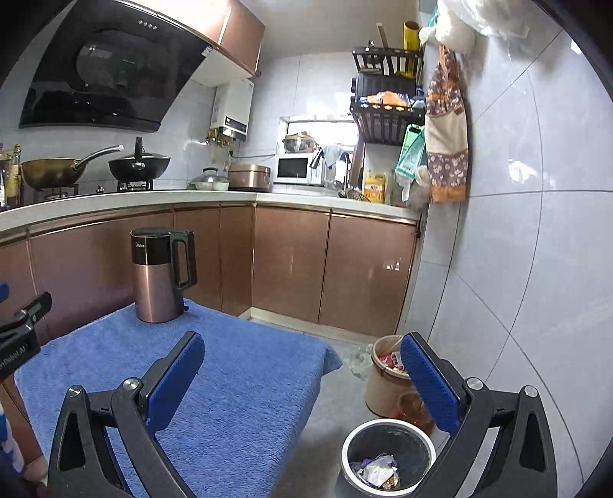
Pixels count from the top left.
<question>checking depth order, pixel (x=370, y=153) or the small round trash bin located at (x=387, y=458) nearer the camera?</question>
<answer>small round trash bin located at (x=387, y=458)</answer>
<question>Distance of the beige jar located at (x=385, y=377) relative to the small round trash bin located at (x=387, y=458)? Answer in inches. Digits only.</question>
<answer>12.4</answer>
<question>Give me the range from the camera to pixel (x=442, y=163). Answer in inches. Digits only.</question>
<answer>27.4</answer>
